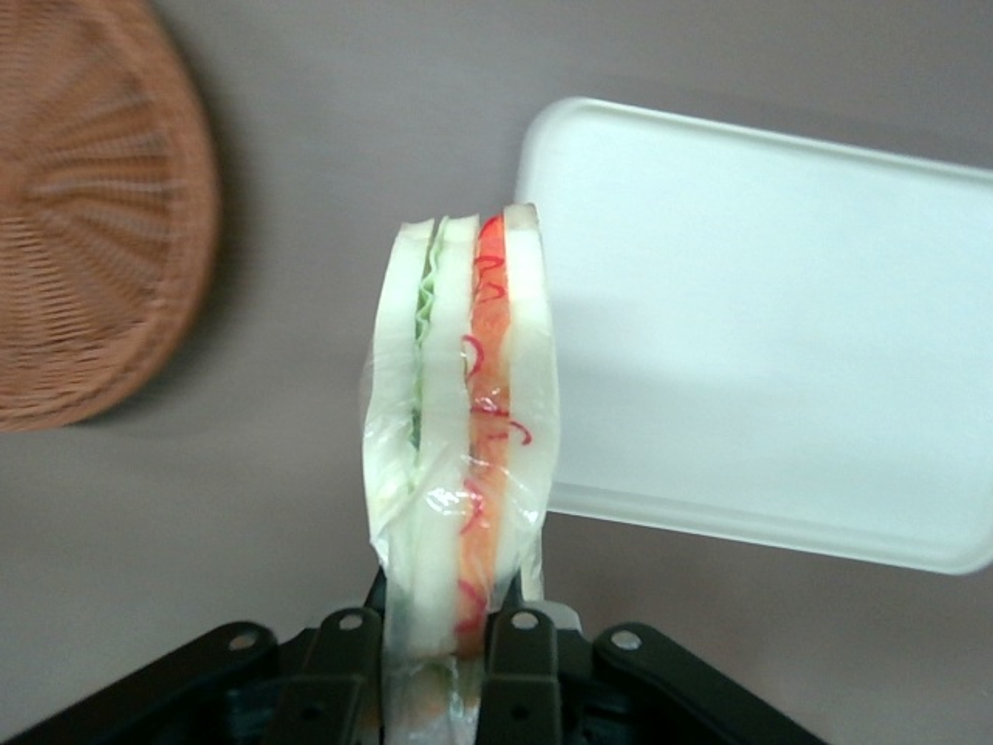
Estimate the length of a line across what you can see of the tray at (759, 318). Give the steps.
Real size ≈ 27.0 cm
Edges: (727, 537), (792, 137)
Size in the image = √((792 - 727)² + (537 - 137)²) = 405 px
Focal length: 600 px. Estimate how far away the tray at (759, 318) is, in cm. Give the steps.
Depth = focal length · real size / size in the image = 600 · 27.0 / 405 = 40.0 cm
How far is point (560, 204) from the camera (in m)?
0.38
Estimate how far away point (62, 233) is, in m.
0.37
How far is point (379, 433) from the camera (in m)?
0.14
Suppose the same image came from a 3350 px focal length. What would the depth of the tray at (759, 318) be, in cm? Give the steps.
Depth = focal length · real size / size in the image = 3350 · 27.0 / 405 = 223.3 cm
